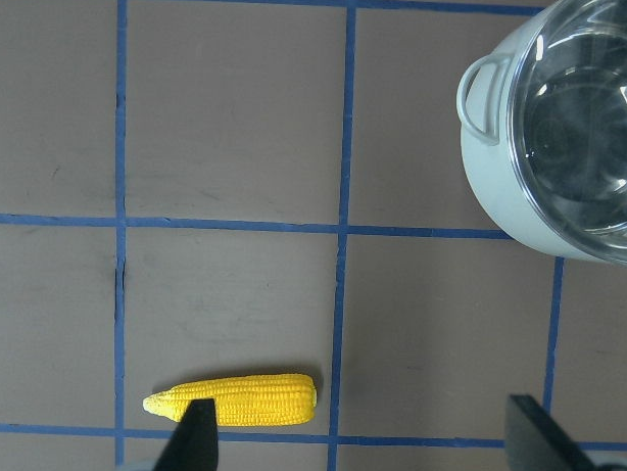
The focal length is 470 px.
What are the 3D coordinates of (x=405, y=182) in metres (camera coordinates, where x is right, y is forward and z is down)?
(0.100, 0.510, -0.058)

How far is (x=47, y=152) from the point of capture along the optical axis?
0.51 meters

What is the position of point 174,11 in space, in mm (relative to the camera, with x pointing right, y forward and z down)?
(-146, 498, -235)

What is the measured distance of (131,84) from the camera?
50.4 centimetres

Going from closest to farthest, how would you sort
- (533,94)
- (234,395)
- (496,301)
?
1. (533,94)
2. (234,395)
3. (496,301)

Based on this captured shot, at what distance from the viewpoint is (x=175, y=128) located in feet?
1.67

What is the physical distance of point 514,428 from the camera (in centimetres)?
13.7

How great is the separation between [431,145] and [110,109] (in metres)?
0.34

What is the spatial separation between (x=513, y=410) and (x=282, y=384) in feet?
1.25

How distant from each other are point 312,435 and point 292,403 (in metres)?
0.08

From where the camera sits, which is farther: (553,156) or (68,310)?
(68,310)

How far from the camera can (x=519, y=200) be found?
0.39 metres

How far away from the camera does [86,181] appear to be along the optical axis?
0.51 metres

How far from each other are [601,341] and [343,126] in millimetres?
375

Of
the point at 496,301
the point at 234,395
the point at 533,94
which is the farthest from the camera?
the point at 496,301

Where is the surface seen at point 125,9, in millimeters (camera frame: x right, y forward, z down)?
(-198, 498, -237)

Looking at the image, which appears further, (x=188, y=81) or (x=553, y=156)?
(x=188, y=81)

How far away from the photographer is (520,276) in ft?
1.70

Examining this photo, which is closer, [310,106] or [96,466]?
[310,106]

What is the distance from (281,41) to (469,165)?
9.22 inches

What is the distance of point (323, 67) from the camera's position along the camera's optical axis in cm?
50.1

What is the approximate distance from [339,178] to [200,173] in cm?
15.0

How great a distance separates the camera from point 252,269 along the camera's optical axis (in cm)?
51.9
